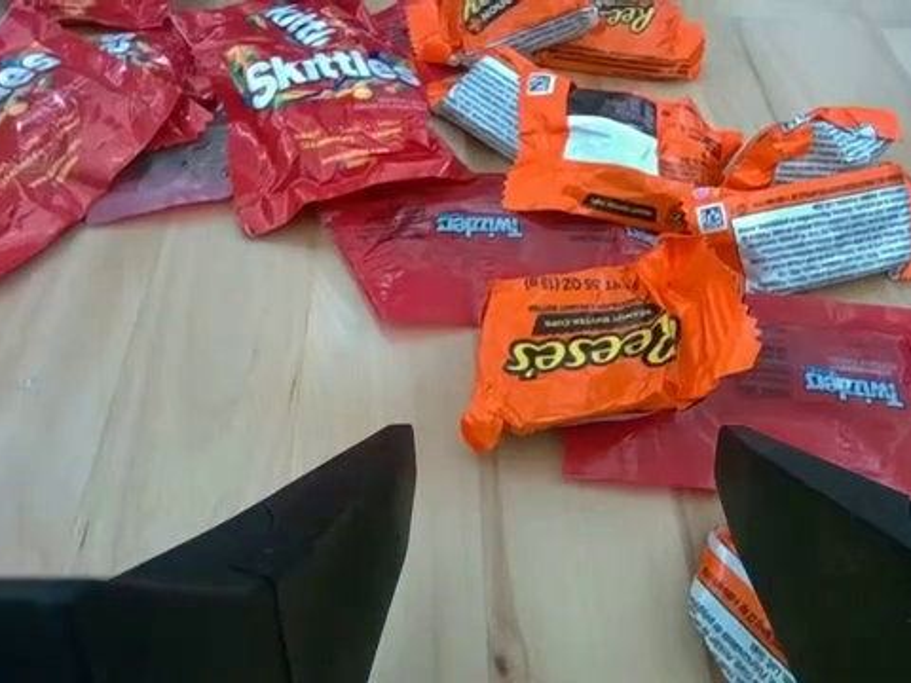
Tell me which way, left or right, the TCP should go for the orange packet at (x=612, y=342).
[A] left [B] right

B

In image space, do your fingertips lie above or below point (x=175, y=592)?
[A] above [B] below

A

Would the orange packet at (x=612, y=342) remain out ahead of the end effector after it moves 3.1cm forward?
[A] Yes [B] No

A

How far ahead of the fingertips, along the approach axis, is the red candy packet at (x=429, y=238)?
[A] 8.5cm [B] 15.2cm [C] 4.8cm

A

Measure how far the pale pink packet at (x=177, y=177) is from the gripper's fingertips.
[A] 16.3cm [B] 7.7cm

A

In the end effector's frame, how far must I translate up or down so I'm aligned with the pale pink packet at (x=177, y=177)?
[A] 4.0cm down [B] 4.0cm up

B

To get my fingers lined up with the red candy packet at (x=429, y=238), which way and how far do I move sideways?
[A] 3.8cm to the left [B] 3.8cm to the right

A

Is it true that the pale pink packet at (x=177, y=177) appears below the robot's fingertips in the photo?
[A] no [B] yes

A

